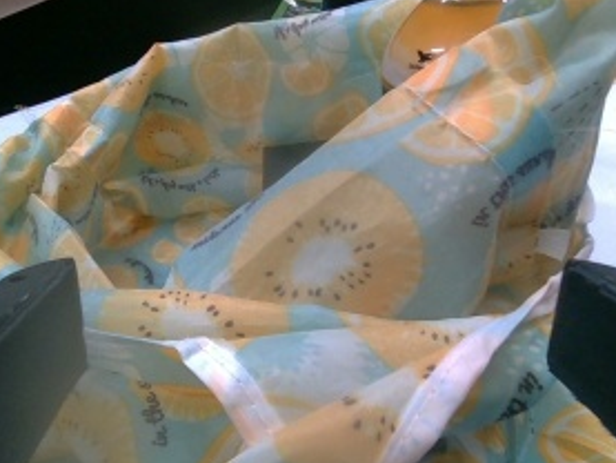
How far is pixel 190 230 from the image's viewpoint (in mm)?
257

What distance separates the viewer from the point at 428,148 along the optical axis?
121 millimetres

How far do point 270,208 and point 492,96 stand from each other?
6.2cm

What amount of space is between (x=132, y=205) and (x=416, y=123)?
177 mm

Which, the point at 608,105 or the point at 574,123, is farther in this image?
the point at 608,105

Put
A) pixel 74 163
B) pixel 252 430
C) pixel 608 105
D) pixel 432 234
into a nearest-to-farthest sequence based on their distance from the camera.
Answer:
pixel 252 430
pixel 432 234
pixel 74 163
pixel 608 105

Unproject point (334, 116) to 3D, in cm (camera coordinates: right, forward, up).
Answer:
(1.2, 23.1, 5.4)

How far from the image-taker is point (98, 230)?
0.792 ft

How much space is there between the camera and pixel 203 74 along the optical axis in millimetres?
235

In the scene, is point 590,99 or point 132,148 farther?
point 132,148

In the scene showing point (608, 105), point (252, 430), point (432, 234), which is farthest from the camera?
point (608, 105)

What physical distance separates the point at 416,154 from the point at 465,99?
0.020 metres

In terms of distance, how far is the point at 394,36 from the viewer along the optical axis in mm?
162

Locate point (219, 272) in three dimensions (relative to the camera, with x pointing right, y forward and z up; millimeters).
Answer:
(-24, 127, -11)

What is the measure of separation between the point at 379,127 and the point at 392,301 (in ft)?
0.147

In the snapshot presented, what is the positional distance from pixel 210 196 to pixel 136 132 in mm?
50

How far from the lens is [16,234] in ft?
0.619

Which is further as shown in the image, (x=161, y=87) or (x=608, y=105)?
(x=608, y=105)

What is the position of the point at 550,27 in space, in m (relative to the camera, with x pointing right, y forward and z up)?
(0.061, 0.128, 0.051)

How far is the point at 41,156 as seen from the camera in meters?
0.203

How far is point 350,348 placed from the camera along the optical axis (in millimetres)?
105

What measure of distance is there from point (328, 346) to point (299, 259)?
0.026 meters

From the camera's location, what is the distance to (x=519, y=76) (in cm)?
12.7
